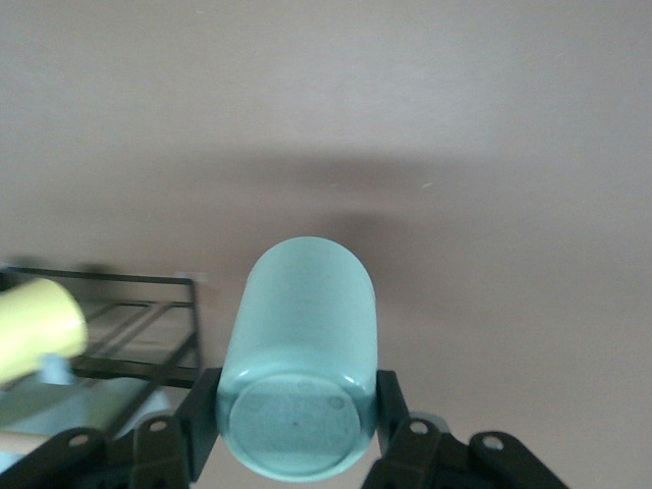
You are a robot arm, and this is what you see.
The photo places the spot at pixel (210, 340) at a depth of 0.440 meters.
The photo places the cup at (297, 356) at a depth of 0.129 meters.
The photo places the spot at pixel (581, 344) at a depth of 0.401 meters.
